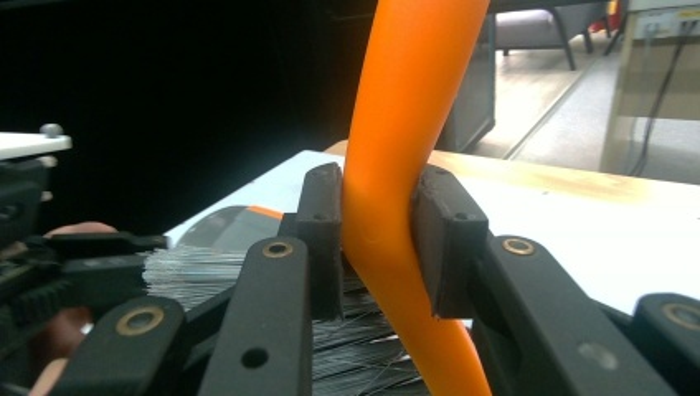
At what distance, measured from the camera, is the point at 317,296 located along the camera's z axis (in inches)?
3.09

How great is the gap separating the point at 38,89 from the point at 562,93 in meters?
2.725

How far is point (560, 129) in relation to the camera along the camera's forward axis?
1.967 meters

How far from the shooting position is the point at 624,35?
1182 millimetres

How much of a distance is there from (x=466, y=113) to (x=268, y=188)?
1.539 meters

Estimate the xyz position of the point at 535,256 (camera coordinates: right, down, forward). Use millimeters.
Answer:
(36, 12, 70)

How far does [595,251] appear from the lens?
1.046 feet

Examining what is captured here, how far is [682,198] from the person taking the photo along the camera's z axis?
0.379 metres

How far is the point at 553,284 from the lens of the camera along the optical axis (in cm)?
6.2

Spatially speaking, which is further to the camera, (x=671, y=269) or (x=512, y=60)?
(x=512, y=60)

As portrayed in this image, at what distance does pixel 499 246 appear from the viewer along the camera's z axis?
0.073 meters

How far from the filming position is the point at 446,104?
0.084m

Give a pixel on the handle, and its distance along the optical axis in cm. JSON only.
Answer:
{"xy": [405, 165], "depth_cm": 8.6}

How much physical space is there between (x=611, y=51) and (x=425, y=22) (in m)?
3.904

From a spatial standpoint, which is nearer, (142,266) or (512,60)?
(142,266)

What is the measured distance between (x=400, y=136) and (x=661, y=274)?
322 mm

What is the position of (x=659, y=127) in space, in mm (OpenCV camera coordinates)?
(1053, -237, 1209)
